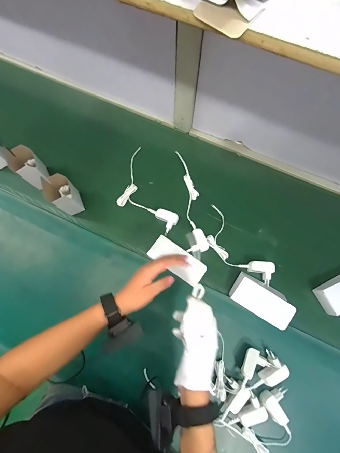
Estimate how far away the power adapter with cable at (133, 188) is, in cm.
66.9
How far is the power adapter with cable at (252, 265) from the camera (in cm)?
62.8
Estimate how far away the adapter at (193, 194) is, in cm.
66.2
